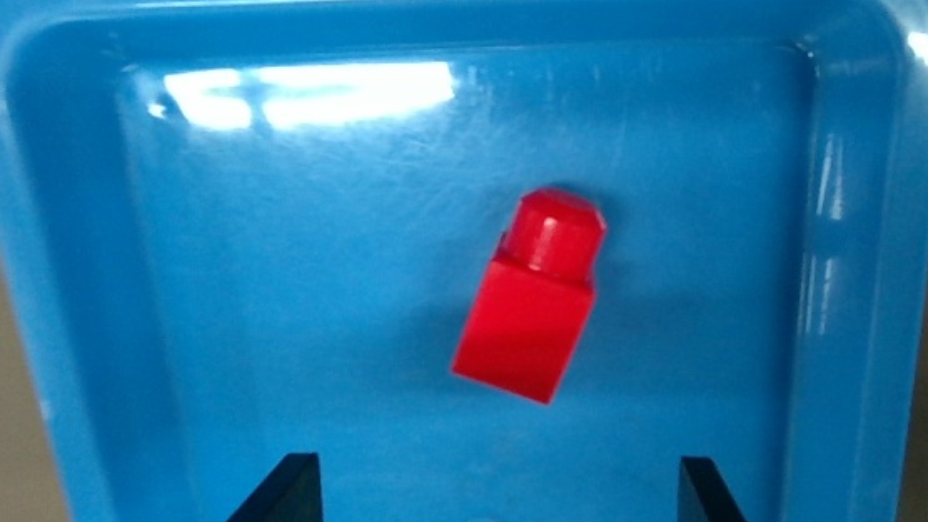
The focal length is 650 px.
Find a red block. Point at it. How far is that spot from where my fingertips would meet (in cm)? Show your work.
Where the fingertips would meet: at (498, 498), depth: about 16.4 cm
Red block: at (531, 306), depth: about 18.1 cm
Ahead = object depth - fingertip depth = 18.1 - 16.4 = 1.7 cm
Right of the fingertips: about 0.8 cm
Down from the fingertips: about -4.8 cm
Straight-line distance = sqrt(ahead^2 + right^2 + down^2) = sqrt(1.7^2 + 0.8^2 + (-4.8)^2) = 5.2 cm
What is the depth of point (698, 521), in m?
0.131
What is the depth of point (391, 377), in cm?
22.3
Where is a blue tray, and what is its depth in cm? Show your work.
Pixel: (272, 159)
Edges: (19, 314), (923, 280)
Size in pixels = sqrt((923 - 19)^2 + (314 - 280)^2) = 905 px
True size: about 25.9 cm
Depth = focal length * true size / size in pixels = 650 * 25.9 / 905 = 18.6 cm
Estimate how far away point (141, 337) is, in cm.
21.6
